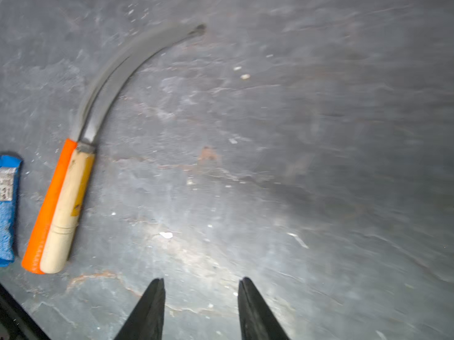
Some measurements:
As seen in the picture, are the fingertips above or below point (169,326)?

Above

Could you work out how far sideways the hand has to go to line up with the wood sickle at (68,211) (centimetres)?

Left 14.0 centimetres

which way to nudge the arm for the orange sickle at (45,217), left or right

Left

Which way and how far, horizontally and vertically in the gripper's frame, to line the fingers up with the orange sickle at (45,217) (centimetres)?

Left 17.2 centimetres / down 5.5 centimetres

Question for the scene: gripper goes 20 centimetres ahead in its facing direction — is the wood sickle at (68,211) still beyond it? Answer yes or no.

No

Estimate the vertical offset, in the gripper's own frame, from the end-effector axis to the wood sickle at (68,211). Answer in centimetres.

Down 4.2 centimetres

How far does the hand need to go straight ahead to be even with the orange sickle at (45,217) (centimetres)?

11.8 centimetres

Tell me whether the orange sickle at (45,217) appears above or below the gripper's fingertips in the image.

Above

